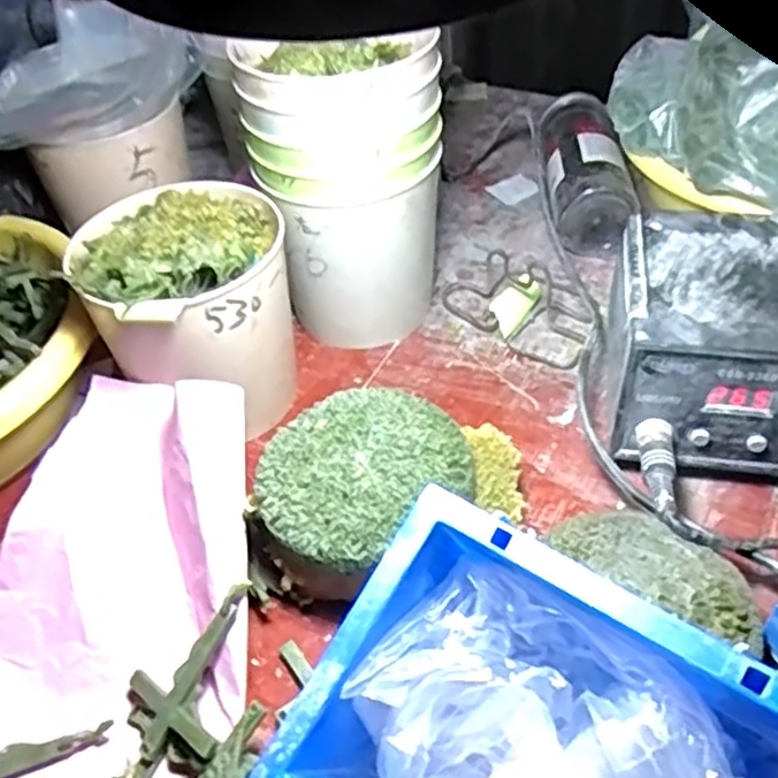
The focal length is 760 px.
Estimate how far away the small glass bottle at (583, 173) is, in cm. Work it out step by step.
Endpoints: (559, 97), (606, 248)
Real size: about 12.4 cm
Size in pixels = sqrt((606 - 559)^2 + (248 - 97)^2) = 158 px
Distance = focal length * real size / size in pixels = 760 * 12.4 / 158 = 59.6 cm
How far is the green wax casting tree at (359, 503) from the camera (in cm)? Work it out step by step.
Endpoints: (271, 561), (447, 414)
Real size: about 11.7 cm
Size in pixels = sqrt((447 - 271)^2 + (561 - 414)^2) = 229 px
Distance = focal length * real size / size in pixels = 760 * 11.7 / 229 = 38.8 cm
